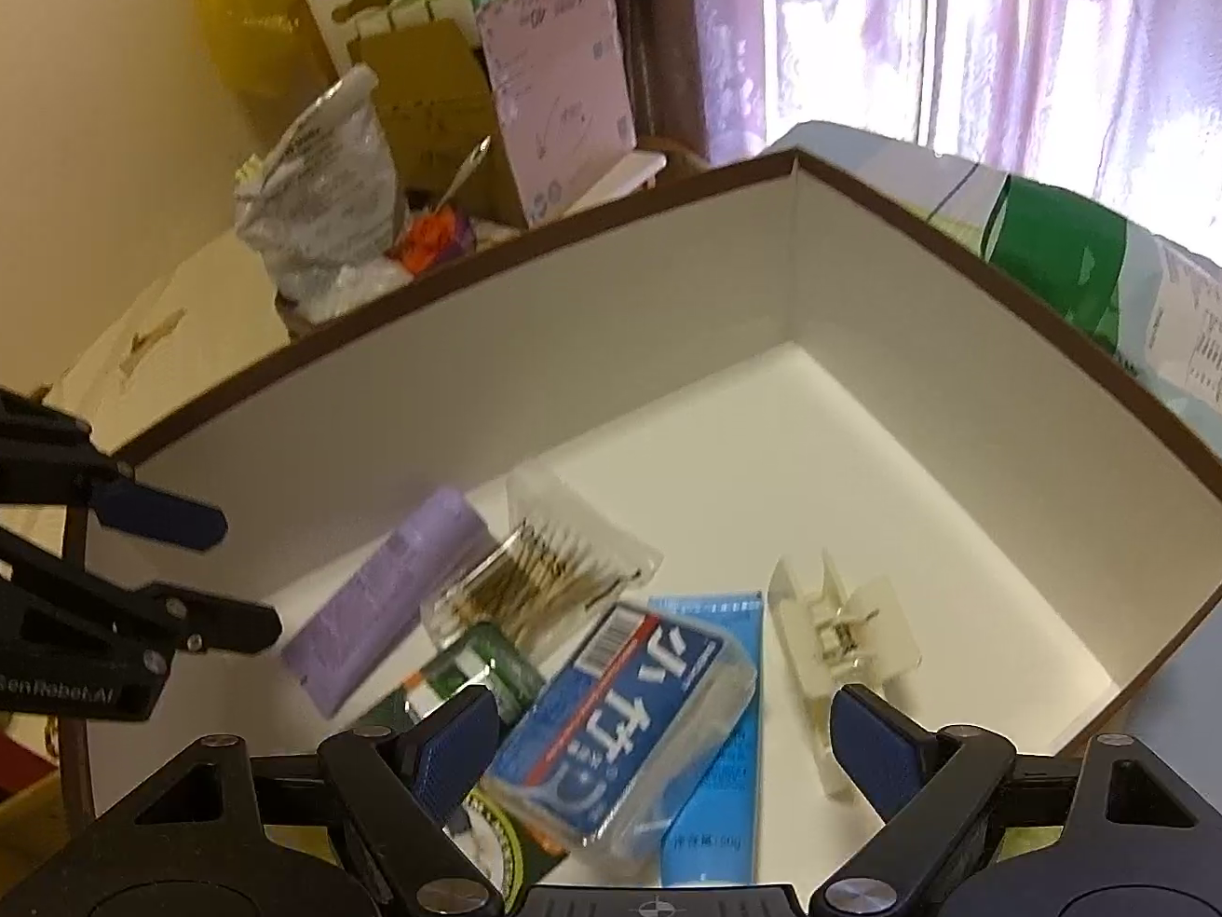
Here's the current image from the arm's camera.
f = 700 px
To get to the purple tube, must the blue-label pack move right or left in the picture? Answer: left
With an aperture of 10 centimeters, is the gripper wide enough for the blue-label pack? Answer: yes
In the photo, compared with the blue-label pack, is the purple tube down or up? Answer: up
